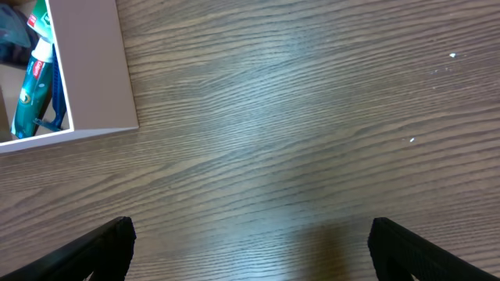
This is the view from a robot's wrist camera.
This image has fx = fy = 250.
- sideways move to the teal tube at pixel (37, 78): Left: 246 millimeters
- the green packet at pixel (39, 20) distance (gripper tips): 349 millimeters
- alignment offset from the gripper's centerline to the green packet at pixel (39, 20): Left: 239 millimeters, up: 76 millimeters
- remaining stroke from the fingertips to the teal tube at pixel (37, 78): 221 millimeters
